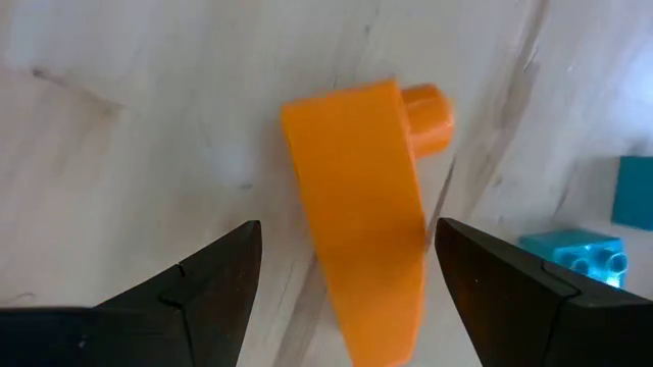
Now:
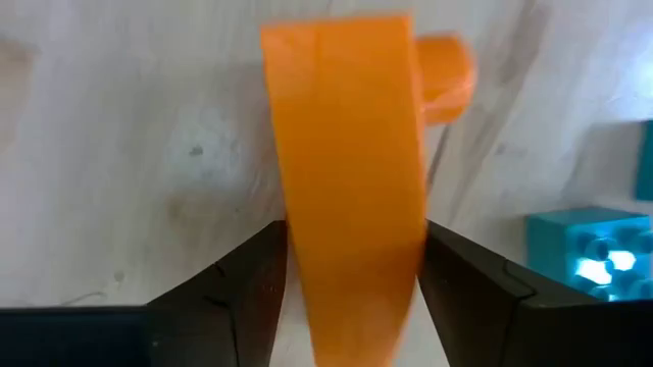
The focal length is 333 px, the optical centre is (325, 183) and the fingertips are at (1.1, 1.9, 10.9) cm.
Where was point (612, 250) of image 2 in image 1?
[592, 268]
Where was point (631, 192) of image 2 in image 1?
[609, 216]
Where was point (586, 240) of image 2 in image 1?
[570, 259]
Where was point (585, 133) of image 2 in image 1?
[570, 166]
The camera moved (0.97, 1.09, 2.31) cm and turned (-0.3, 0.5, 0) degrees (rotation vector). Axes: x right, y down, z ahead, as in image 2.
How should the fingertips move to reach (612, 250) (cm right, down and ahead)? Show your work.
Match in image 1: (592, 268)
Lens distortion: small
Without the rotation = (592, 268) rotated by (0.3, -0.5, 0) degrees = (587, 266)
Shift in x = 587 - 612 = -25 px
Pixels from centre = 587 - 325 = 262 px
Depth = (focal length * move right - pixels from centre * move ahead) / shift = (333 * 0.97 - 262 * 2.31) / (-25) = (323.01 - 605.22) / (-25) = -282.21 / (-25) = 11.3 cm
Right of the camera: about 9.9 cm
Down from the camera: about 2.3 cm
Offset = (right, down, depth) - fingertips = (9.9, 2.3, 11.3) - (1.1, 1.9, 10.9) = (8.8, 0.4, 0.4) cm
Would the fingertips close on that exact spot? no
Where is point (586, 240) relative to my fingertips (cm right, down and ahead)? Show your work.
Match in image 1: (570, 259)
Lens distortion: small
Without the rotation = (570, 259) rotated by (0.3, -0.5, 0) degrees = (565, 257)
Shift in x = 565 - 586 = -21 px
Pixels from centre = 565 - 325 = 240 px
Depth = (focal length * move right - pixels from centre * move ahead) / shift = (333 * 0.97 - 240 * 2.31) / (-21) = (323.01 - 554.4) / (-21) = -231.39 / (-21) = 11.0 cm
Right of the camera: about 8.8 cm
Down from the camera: about 1.9 cm
Offset = (right, down, depth) - fingertips = (8.8, 1.9, 11.0) - (1.1, 1.9, 10.9) = (7.7, 0.0, 0.1) cm
Would the fingertips close on that exact spot? no
